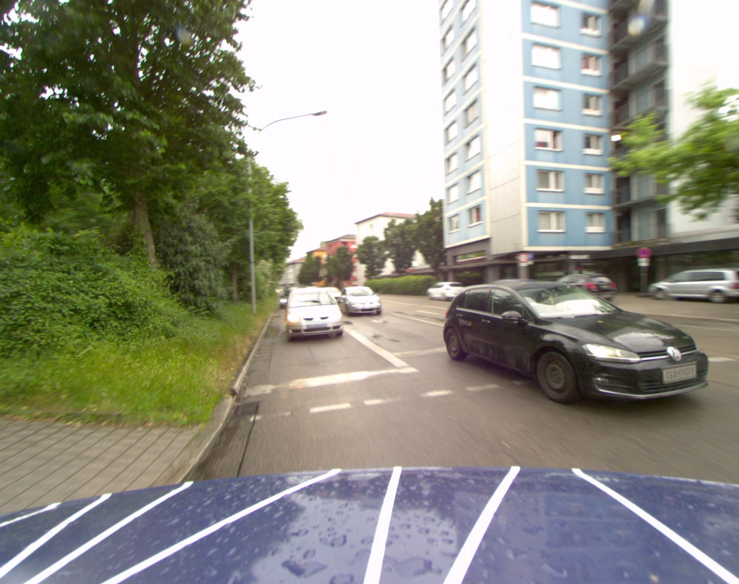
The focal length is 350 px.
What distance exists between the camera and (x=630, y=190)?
24.0 meters

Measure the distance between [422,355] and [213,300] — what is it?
6.83 m

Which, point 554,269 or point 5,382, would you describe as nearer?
point 5,382

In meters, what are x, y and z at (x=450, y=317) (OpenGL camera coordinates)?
(1.54, -0.48, -6.39)

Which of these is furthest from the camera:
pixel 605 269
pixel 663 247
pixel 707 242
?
pixel 605 269

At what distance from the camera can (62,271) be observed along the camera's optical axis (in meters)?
6.14

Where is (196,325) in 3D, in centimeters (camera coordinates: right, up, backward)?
(-431, -85, -925)

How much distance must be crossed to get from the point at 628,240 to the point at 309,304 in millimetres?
24439

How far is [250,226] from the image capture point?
17.7m

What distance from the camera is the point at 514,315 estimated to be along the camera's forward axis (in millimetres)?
6053

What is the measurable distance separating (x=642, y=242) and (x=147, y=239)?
1042 inches

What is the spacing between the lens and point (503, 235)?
946 inches

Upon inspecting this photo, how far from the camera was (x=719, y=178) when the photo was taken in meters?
10.4

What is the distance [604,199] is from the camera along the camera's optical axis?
76.4 feet

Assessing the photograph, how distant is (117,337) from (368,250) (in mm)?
59797

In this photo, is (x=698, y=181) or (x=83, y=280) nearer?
(x=83, y=280)

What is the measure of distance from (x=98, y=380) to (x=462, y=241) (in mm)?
27963

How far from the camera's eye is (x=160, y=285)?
759cm

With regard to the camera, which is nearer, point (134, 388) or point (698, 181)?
point (134, 388)

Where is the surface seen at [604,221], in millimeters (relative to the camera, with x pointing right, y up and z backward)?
(16922, 5064, -23515)

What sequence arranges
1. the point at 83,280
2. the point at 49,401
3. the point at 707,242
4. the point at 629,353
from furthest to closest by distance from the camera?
the point at 707,242 → the point at 83,280 → the point at 49,401 → the point at 629,353

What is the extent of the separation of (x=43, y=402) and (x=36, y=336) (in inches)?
53.1

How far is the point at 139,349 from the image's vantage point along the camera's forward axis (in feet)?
19.5
